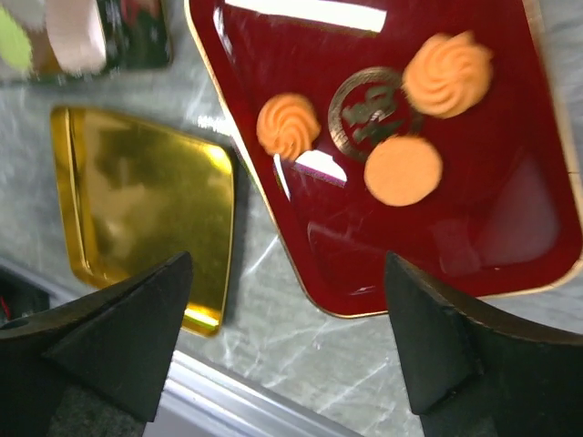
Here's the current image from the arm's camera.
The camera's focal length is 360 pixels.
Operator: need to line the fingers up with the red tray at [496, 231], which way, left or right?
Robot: right
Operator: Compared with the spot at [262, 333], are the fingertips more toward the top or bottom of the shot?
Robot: top
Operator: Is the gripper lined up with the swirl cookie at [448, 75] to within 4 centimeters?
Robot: no
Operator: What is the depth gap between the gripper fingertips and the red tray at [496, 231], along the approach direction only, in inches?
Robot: around 1.9 inches
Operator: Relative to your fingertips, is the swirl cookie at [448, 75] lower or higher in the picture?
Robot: higher
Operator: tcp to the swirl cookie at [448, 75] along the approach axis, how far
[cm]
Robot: around 9.2 centimeters
